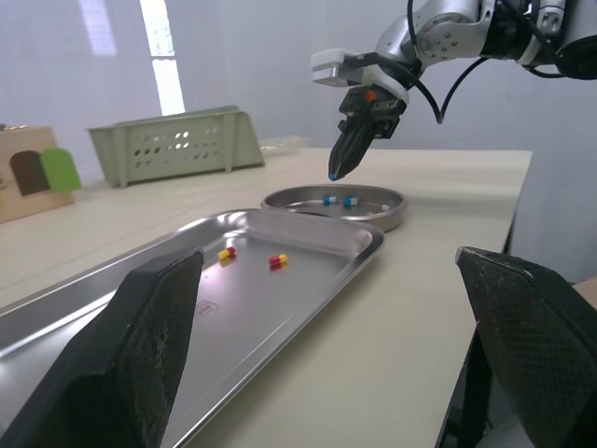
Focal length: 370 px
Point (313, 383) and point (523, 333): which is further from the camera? Point (313, 383).
